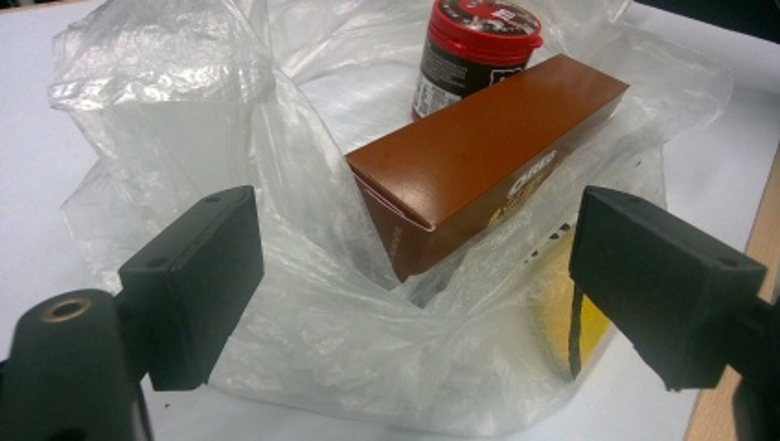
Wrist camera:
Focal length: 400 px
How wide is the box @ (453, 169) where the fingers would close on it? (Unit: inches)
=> approx. 2.3 in
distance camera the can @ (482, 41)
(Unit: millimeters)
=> approx. 213 mm
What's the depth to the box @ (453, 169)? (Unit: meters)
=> approx. 0.160 m
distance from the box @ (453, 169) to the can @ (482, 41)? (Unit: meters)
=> approx. 0.096 m
